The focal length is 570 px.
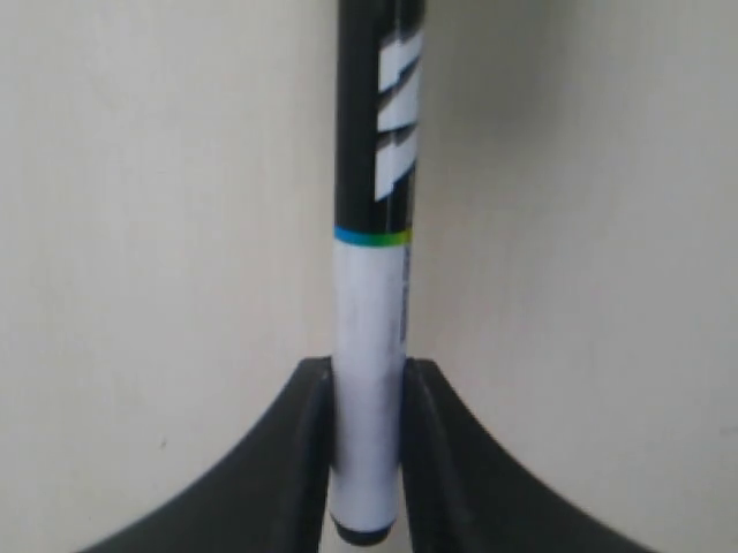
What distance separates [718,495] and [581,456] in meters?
0.035

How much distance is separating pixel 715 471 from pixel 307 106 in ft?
0.455

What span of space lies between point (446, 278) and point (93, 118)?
0.101 metres

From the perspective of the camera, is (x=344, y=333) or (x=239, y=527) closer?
(x=239, y=527)

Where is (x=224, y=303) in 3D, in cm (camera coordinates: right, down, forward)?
(-3.9, 1.5, 15.7)

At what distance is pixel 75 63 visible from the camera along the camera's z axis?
0.484ft

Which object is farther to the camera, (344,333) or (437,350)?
(437,350)

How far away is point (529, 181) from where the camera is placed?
0.447 ft

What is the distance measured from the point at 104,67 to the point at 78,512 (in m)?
0.139

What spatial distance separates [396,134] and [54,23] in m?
0.108

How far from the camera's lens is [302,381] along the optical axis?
10.2 centimetres

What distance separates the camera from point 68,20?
145 millimetres

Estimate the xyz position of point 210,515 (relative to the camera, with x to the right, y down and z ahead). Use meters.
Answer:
(-0.018, 0.030, 0.064)

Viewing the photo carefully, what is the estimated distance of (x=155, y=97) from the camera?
0.146 metres

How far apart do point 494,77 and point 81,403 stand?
5.94 inches

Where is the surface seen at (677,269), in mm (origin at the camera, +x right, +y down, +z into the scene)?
(73, 4, 135)

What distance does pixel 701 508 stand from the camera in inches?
5.87

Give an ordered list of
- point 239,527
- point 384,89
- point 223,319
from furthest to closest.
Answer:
point 223,319, point 384,89, point 239,527

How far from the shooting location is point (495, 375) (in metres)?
0.150

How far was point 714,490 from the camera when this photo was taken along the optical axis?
14.7 cm

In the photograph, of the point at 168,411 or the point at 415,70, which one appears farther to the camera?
the point at 168,411

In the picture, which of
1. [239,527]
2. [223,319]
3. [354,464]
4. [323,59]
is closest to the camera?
[239,527]

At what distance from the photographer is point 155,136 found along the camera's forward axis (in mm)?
149
